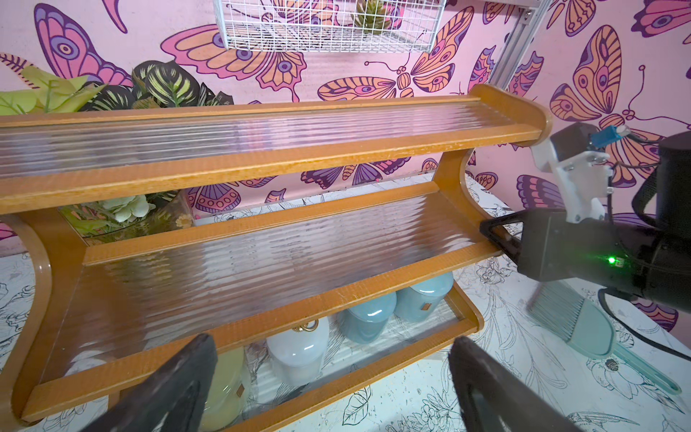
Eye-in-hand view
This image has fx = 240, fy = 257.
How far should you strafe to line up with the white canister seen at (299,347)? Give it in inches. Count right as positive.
-1.5
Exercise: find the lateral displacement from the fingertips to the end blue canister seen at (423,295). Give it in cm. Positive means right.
12.3
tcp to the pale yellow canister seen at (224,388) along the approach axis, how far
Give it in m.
0.073
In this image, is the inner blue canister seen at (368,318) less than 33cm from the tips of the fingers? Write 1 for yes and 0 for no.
1
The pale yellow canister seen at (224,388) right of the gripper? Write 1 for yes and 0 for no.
0
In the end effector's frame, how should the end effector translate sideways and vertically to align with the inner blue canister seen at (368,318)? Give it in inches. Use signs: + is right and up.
[1.7, -6.5]
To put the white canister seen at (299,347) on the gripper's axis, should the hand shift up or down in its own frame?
down
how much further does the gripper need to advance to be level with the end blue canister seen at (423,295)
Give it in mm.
186
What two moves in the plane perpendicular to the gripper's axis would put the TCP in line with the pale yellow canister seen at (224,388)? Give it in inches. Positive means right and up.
[-4.1, -6.3]
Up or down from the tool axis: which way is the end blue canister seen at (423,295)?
down
